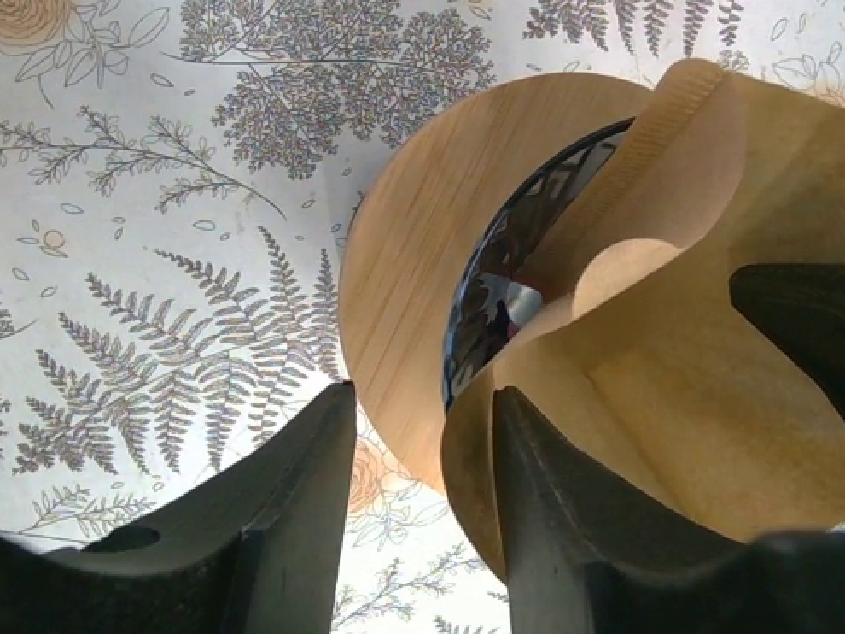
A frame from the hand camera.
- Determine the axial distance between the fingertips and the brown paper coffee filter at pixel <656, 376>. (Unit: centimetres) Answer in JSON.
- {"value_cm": 1.5}
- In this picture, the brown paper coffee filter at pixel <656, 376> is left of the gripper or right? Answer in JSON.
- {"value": "right"}
